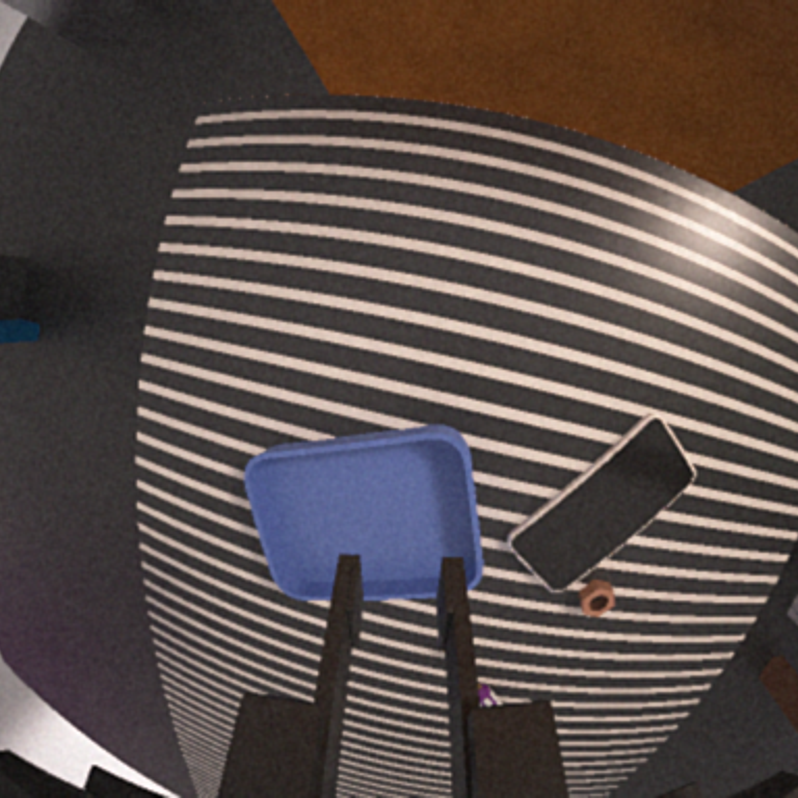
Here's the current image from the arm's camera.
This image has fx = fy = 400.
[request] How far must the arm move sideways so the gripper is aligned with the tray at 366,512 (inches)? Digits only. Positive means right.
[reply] -1
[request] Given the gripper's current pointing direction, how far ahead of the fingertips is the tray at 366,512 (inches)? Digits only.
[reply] 6
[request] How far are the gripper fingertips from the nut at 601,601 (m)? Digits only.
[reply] 0.26
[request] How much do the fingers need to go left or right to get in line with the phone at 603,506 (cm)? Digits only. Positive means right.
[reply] +14
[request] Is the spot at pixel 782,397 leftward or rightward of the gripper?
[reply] right
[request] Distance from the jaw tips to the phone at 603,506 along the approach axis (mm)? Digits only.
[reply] 131
